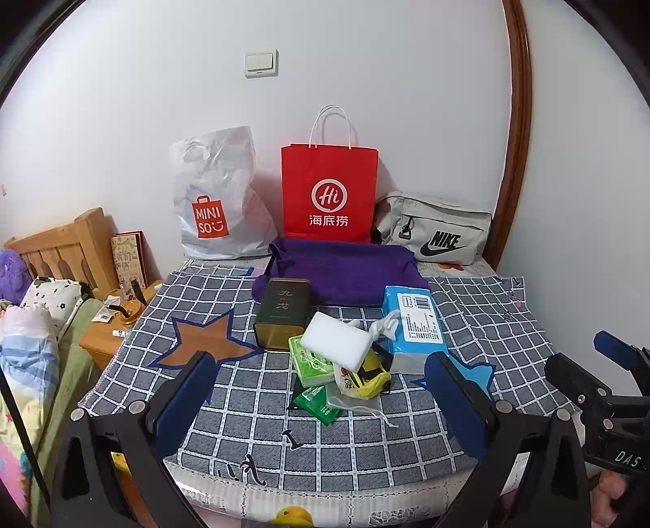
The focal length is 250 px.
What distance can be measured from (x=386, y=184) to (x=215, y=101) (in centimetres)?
55.4

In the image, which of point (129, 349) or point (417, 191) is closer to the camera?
point (129, 349)

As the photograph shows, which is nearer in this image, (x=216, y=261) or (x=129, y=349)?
(x=129, y=349)

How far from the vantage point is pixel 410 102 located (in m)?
0.528

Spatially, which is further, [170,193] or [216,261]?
[170,193]

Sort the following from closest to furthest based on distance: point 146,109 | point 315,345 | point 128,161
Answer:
1. point 315,345
2. point 146,109
3. point 128,161

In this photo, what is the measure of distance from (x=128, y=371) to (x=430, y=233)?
72.9 centimetres

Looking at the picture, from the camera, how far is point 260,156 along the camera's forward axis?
0.620 m

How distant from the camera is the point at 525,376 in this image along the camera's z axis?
0.323m

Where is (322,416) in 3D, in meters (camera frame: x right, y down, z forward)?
(0.002, 0.170, 0.284)

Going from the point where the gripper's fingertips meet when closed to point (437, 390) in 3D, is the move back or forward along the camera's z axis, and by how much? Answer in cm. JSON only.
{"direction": "back", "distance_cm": 4.0}

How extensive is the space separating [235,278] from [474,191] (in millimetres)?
766

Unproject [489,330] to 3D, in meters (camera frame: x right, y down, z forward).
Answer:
(0.346, 0.100, 0.423)

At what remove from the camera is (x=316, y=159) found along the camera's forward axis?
525 millimetres

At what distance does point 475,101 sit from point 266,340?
85.8cm

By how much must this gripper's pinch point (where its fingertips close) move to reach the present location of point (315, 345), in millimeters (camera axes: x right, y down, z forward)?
(-6, 42, 170)

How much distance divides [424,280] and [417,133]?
0.429 m

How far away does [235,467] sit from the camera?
0.731 feet

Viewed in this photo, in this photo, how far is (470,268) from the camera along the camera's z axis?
0.637 metres

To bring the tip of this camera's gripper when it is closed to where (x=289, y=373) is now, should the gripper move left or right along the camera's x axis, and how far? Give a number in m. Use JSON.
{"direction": "left", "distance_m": 0.047}

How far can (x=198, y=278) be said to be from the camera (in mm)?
532

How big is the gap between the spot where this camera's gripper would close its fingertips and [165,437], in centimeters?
9.0

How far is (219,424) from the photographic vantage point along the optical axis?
0.273 metres

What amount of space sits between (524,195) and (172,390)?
0.930 meters

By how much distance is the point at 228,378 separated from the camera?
1.100 feet

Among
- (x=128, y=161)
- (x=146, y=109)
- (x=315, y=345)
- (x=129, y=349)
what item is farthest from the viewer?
(x=128, y=161)

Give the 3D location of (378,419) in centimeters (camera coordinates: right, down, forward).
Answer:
(7.7, 18.5, 29.4)
